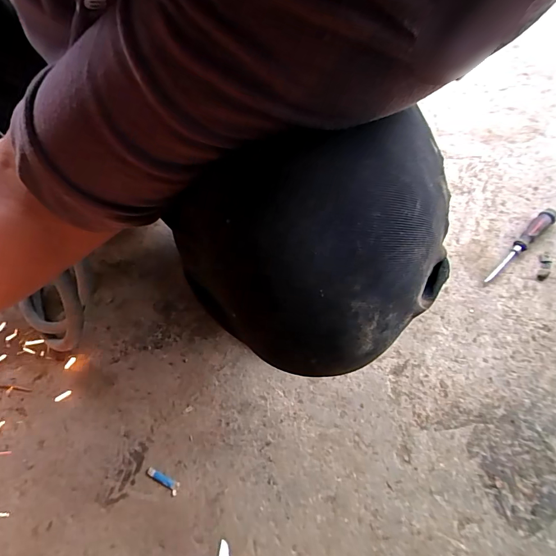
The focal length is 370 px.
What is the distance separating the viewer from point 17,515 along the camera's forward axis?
447 mm

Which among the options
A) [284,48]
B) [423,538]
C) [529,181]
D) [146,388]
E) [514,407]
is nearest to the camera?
[284,48]

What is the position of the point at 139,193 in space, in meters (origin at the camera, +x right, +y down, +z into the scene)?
(-0.072, -0.044, 0.190)

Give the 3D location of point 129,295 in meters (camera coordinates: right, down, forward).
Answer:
(-0.244, 0.029, 0.610)

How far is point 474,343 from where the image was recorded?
0.49 metres

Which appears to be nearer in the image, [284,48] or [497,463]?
[284,48]

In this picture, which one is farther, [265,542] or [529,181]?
[529,181]

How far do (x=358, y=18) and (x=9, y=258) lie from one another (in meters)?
0.21

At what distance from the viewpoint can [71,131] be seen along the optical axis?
0.553 ft

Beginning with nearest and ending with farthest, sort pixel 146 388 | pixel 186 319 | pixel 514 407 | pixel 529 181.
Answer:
pixel 514 407, pixel 146 388, pixel 186 319, pixel 529 181

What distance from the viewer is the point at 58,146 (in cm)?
17.4

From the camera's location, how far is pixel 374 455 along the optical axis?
43.4 cm

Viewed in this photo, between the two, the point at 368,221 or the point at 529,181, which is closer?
the point at 368,221

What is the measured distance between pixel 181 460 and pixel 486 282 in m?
0.48

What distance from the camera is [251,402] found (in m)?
0.49

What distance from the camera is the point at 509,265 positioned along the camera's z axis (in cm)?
55.2

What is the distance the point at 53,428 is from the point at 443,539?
48.8 centimetres

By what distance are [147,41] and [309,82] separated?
0.213 ft

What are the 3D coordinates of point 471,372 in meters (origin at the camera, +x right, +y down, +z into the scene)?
(0.248, 0.121, 0.469)

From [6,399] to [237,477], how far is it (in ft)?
1.16

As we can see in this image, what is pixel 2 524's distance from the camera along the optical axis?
445mm

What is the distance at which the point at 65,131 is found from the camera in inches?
6.68

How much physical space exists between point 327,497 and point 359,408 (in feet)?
0.35
